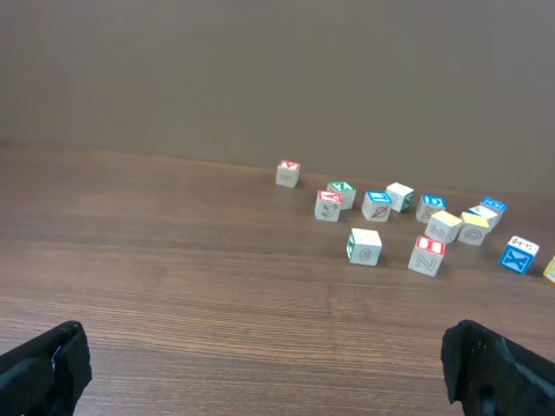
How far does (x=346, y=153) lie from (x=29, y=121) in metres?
0.517

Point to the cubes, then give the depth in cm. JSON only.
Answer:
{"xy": [433, 227], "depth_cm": 48.9}

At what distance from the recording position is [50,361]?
0.258 ft

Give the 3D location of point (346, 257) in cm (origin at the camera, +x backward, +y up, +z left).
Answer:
(-43.3, -5.7, -7.9)

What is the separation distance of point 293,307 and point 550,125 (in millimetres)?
537

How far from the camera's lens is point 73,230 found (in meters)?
0.412

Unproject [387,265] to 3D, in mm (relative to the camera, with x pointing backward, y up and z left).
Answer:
(-429, -65, -126)

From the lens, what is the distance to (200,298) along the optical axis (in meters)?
0.346

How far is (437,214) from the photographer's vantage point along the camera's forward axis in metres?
0.491

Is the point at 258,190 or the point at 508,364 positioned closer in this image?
the point at 508,364

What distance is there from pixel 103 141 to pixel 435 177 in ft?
1.839

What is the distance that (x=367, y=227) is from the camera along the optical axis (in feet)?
1.635

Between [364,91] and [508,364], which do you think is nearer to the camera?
[508,364]

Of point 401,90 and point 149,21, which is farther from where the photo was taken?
point 401,90

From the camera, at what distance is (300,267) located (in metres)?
0.405

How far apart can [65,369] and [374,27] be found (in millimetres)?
566

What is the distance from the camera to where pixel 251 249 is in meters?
0.424

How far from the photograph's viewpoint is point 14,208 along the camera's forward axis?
1.433 ft
